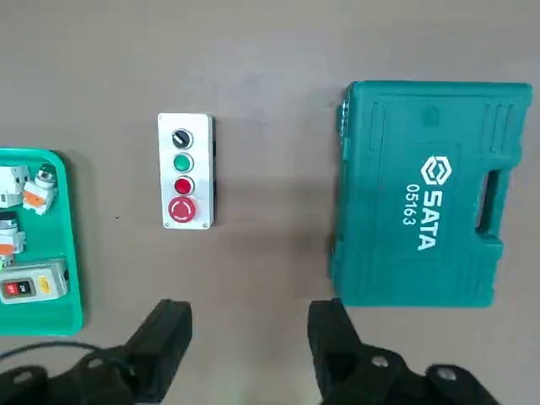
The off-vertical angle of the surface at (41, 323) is 63°.
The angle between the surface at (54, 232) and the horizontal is 1°.
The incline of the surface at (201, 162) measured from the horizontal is 5°.
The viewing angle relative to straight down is 14°.
